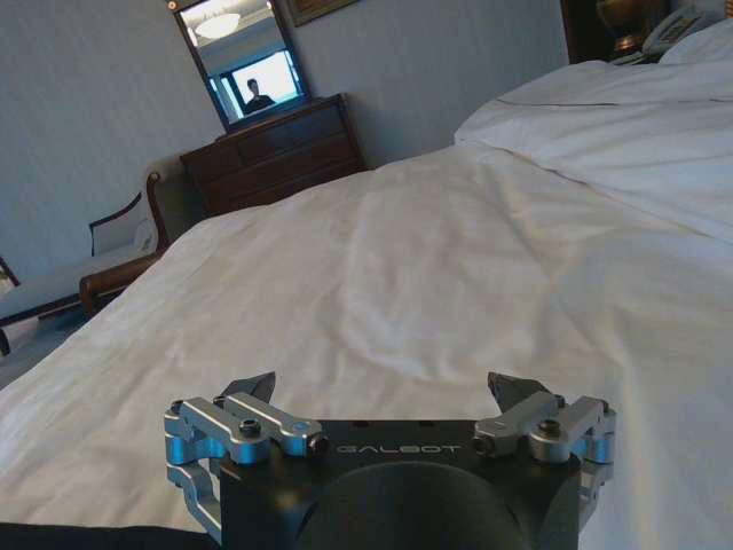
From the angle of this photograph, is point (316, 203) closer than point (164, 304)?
No

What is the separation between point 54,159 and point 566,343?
417.2 cm

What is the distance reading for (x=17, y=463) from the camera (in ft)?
1.671

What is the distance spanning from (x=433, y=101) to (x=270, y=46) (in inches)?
47.81

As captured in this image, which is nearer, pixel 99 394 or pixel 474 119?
pixel 99 394

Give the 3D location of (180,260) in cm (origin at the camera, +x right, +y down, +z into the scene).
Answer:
(-48.0, -4.8, 118.5)

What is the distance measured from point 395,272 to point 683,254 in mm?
336

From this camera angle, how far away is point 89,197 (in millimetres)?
3615

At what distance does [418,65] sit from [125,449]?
10.659 ft

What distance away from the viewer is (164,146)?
343.7 centimetres

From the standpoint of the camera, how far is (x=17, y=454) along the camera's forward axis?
1.736ft

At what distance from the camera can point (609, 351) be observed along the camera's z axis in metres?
0.359

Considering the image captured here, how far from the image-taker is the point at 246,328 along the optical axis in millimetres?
650

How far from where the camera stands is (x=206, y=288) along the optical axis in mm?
873

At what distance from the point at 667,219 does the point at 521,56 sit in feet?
10.231

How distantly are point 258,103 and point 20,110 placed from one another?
5.977 ft

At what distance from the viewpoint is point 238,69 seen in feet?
10.444

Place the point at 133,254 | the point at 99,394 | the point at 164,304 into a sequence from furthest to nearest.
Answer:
1. the point at 133,254
2. the point at 164,304
3. the point at 99,394

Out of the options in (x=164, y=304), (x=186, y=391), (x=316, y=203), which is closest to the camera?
(x=186, y=391)

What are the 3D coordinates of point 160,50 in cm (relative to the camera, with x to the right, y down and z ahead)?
(-143.1, -162.3, 316.8)

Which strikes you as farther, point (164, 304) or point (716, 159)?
point (164, 304)

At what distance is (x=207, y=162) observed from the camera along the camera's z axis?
298.7 cm

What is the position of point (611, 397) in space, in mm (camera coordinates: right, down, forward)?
(175, 83, 314)
